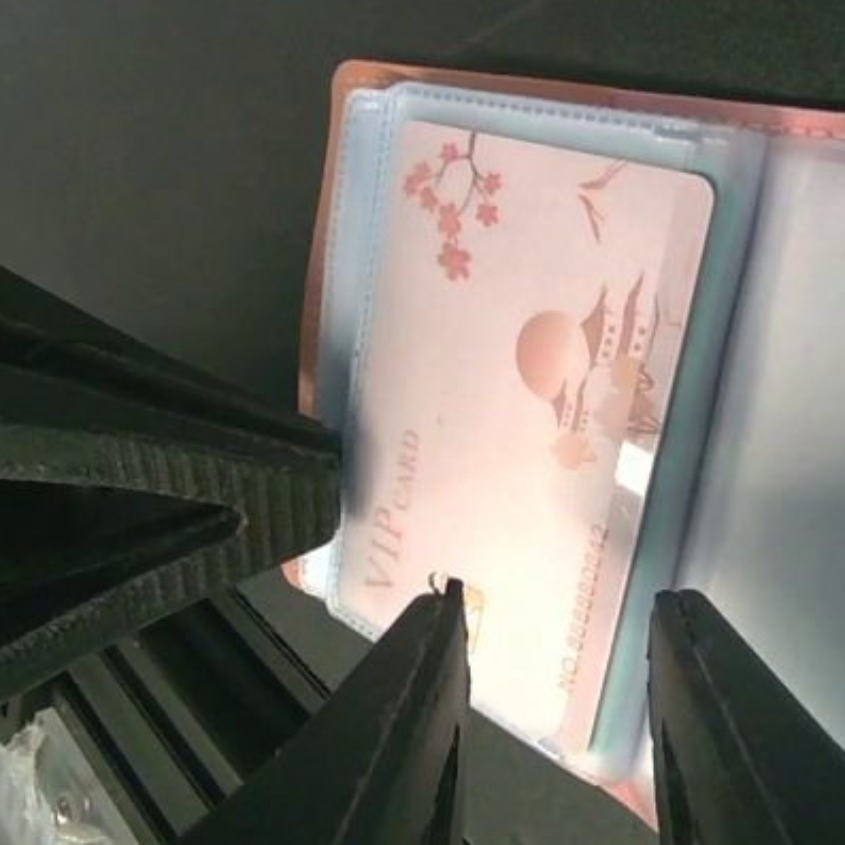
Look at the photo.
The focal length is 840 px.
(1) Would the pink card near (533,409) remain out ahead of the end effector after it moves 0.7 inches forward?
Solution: Yes.
